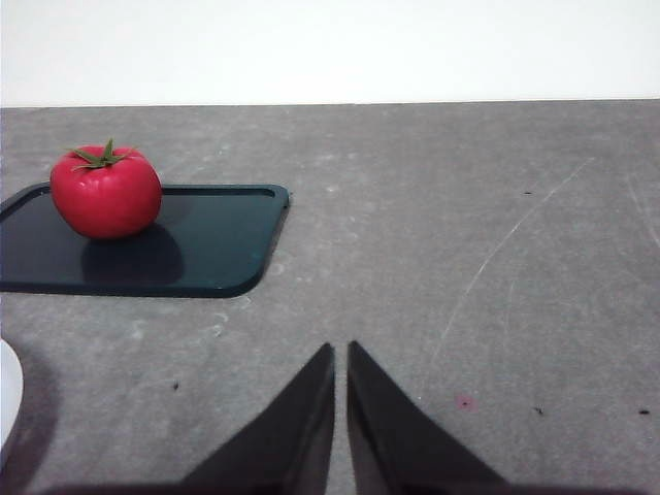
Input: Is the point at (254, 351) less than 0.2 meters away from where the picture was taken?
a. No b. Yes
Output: a
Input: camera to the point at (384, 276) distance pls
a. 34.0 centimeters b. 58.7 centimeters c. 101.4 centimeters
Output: a
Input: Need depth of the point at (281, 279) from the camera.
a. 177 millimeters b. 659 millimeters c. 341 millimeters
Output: c
